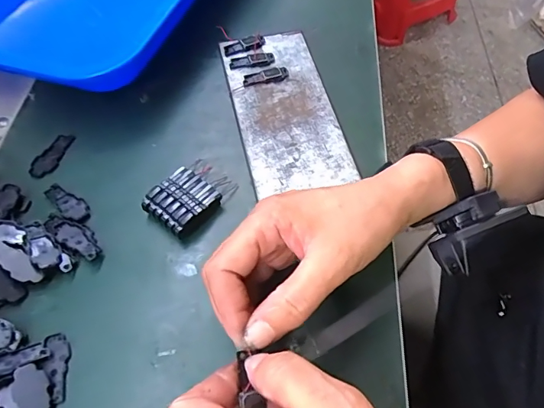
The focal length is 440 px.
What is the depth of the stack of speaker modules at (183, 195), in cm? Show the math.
Opposite edges: (212, 167), (159, 222)
True span ≈ 5.5 cm
Span in the image = √((212 - 159)² + (222 - 167)²) = 76 px
Depth = focal length · true span / span in the image = 440 · 5.5 / 76 = 31.8 cm
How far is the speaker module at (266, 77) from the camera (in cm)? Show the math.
Opposite edges: (243, 80), (288, 73)
True span ≈ 4.1 cm
Span in the image = √((288 - 243)² + (80 - 73)²) = 46 px
Depth = focal length · true span / span in the image = 440 · 4.1 / 46 = 39.2 cm
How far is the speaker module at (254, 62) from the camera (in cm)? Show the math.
Opposite edges: (229, 63), (274, 58)
True span ≈ 4.1 cm
Span in the image = √((274 - 229)² + (63 - 58)²) = 45 px
Depth = focal length · true span / span in the image = 440 · 4.1 / 45 = 40.1 cm
